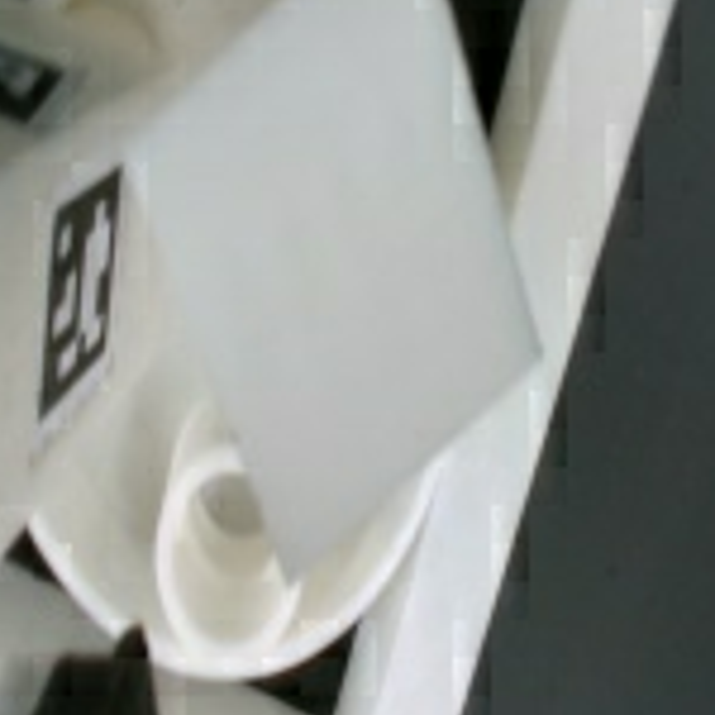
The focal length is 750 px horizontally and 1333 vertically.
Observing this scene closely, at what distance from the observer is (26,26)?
0.135 m

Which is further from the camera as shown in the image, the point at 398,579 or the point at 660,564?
the point at 660,564

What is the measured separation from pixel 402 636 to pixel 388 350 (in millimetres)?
99

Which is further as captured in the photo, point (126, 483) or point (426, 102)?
point (126, 483)

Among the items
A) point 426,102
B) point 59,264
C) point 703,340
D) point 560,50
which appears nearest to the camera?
point 426,102

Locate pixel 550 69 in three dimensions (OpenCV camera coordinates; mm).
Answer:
(40, -33, 151)

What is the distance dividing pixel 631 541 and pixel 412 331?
5.75 inches

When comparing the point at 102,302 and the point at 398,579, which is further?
the point at 398,579

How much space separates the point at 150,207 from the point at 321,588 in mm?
109

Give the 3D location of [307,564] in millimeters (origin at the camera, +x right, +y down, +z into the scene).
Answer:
(-6, 14, 92)

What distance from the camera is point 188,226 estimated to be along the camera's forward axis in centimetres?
8.3

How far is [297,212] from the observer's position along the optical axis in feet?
0.275

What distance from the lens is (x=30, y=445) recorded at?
11.7 centimetres

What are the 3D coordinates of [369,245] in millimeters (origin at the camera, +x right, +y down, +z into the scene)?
(1, -7, 85)

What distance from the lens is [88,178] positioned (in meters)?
0.119

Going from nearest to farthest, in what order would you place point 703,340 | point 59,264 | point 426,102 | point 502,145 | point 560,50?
point 426,102
point 59,264
point 560,50
point 502,145
point 703,340

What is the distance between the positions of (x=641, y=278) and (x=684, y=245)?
1.2cm

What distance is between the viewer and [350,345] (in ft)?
0.286

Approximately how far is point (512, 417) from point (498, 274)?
84mm

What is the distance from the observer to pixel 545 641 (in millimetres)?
216

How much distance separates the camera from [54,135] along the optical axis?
0.359 feet

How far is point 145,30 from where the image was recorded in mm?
164

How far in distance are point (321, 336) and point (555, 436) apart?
5.12 inches
